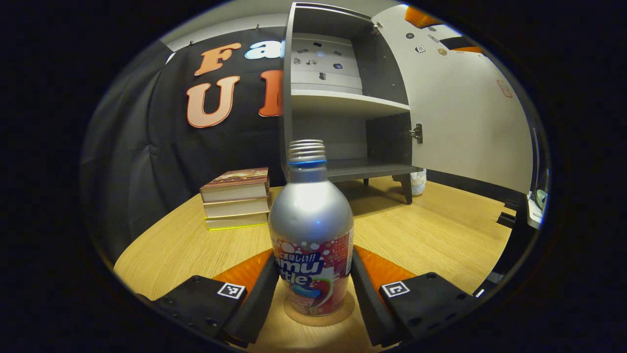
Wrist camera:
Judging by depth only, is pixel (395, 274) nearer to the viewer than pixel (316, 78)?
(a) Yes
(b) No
(a)
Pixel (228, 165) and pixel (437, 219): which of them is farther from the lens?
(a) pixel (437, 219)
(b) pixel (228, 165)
(b)
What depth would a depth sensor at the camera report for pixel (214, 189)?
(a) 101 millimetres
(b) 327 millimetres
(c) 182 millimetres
(b)
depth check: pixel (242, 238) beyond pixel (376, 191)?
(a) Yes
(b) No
(b)
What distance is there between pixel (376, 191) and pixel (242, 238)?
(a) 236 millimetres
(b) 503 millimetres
(b)
